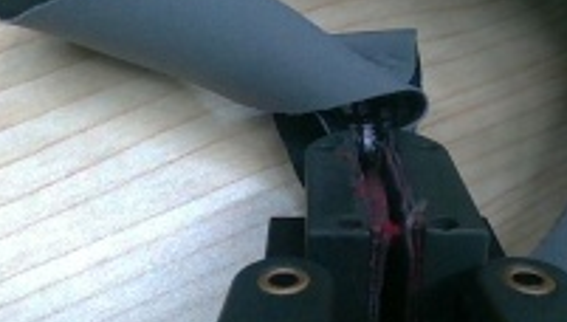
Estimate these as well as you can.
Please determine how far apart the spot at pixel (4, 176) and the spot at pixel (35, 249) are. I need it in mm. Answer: about 19 millimetres
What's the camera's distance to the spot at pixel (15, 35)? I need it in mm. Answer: about 150 millimetres
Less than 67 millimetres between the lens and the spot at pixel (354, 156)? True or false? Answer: false
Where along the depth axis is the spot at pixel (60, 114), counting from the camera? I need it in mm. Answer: about 138 millimetres
